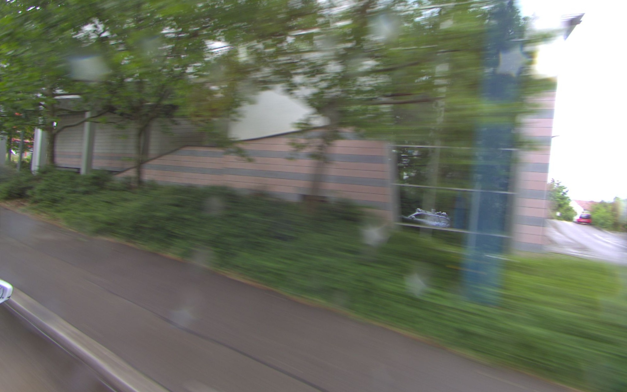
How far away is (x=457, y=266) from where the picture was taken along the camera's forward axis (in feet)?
19.8

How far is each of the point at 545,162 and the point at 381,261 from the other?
762 centimetres

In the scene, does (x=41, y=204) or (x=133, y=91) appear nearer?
(x=133, y=91)

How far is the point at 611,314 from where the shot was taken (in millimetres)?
3642

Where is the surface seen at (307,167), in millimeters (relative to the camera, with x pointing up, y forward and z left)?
(1340, 11924, 273)

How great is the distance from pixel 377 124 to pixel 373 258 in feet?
5.79

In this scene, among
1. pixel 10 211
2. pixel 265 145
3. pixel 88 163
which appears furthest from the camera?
pixel 88 163

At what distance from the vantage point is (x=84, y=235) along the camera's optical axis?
6881 millimetres

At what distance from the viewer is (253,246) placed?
544 cm

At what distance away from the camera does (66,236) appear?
666cm

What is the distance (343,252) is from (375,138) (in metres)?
1.81

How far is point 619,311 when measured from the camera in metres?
3.48

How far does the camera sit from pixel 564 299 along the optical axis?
4.05 metres

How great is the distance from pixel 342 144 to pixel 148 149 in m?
14.0

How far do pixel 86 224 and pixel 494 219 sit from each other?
7915 mm

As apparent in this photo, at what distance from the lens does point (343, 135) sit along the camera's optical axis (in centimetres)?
1144

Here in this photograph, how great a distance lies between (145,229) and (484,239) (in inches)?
240

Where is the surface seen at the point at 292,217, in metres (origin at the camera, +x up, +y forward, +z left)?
(-0.24, 6.32, 0.44)

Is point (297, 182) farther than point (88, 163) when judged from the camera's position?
No

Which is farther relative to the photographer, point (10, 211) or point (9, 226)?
point (10, 211)

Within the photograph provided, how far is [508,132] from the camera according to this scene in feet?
12.2

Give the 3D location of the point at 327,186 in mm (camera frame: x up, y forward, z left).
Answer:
(641, 11631, -442)

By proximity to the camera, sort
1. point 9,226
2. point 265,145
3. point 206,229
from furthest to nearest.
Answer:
point 265,145 > point 9,226 > point 206,229
